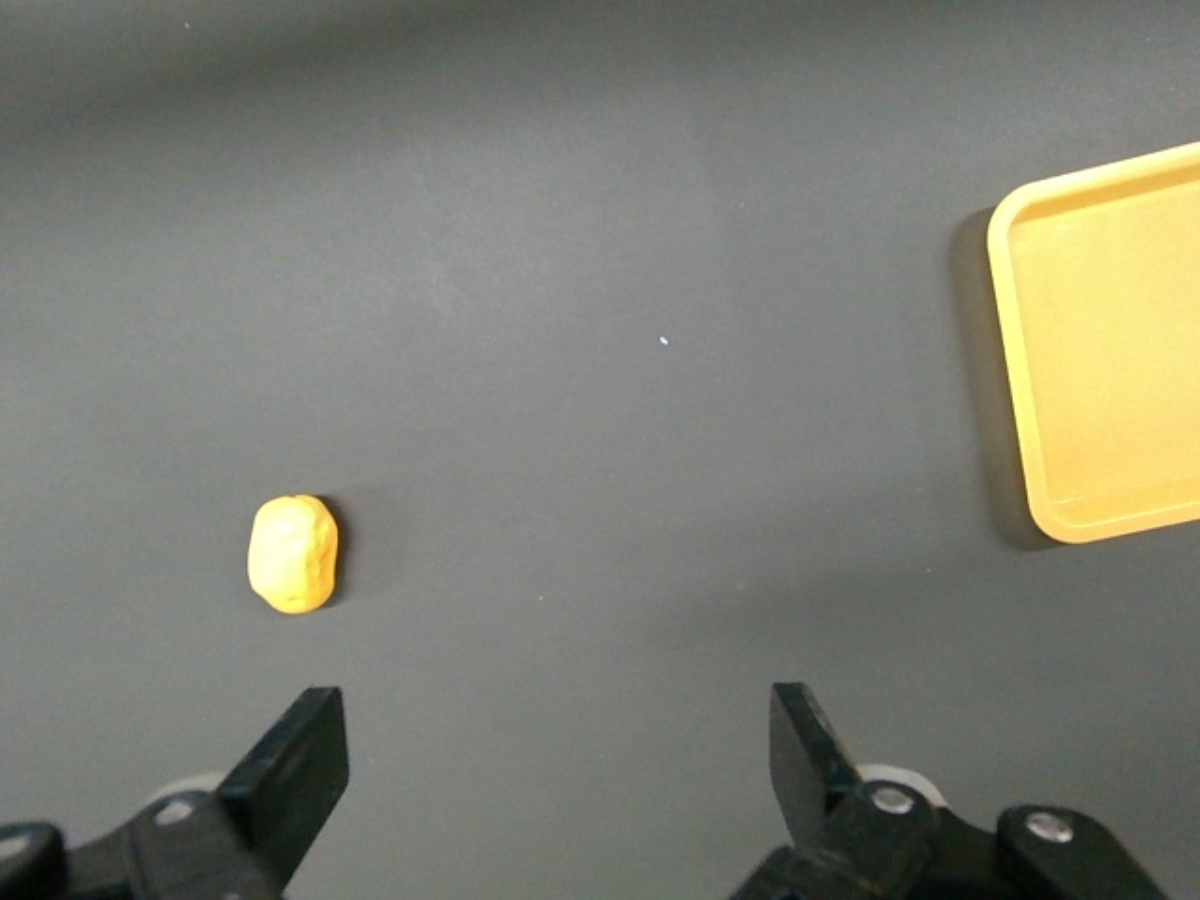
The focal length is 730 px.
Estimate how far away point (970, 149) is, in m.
0.523
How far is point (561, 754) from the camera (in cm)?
60.2
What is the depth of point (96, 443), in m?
0.581
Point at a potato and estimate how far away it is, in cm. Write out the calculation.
Location: (293, 555)
Edge pixels: (293, 495), (293, 614)
Apparent size = 614 - 495 = 119 px
True size: about 9.2 cm
Distance = focal length * true size / apparent size = 730 * 9.2 / 119 = 56.4 cm
